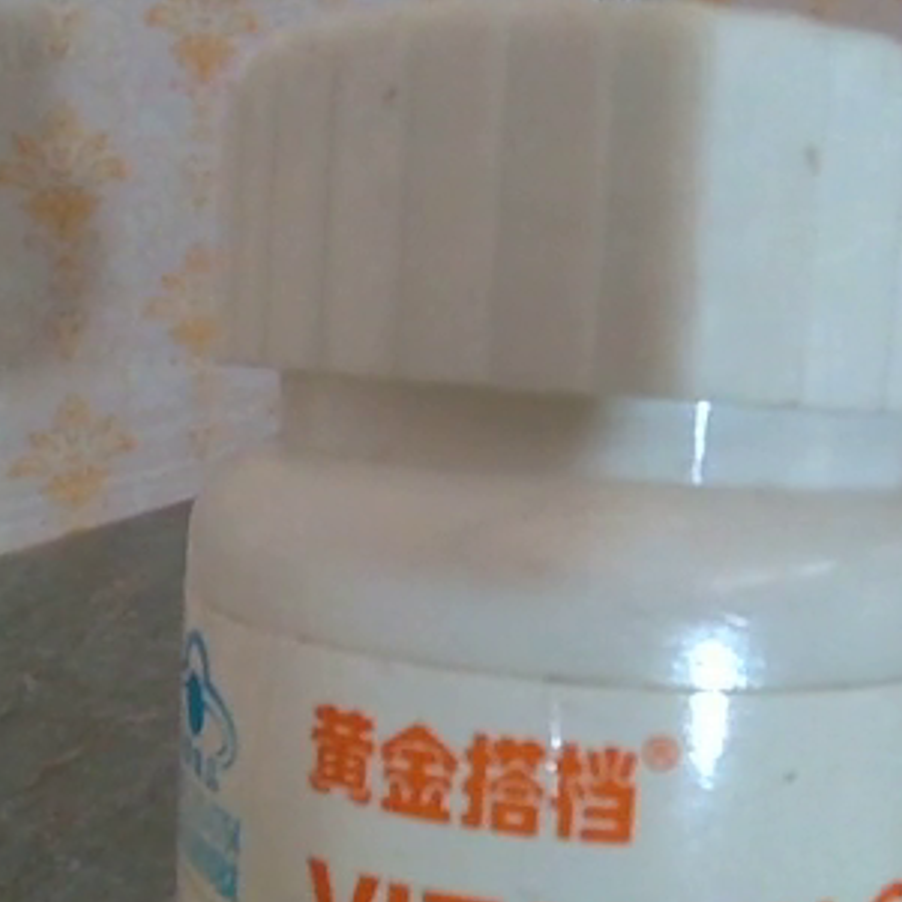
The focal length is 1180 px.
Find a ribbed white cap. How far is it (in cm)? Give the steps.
Location: (621, 214)
Opposite edges: (603, 400), (635, 0)
Size in pixels = sqrt((635 - 603)^2 + (400 - 0)^2) = 401 px
Real size ≈ 1.5 cm
Depth = focal length * real size / size in pixels = 1180 * 1.5 / 401 = 4.4 cm
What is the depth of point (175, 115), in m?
0.511
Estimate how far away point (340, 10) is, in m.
0.563
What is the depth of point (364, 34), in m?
0.049
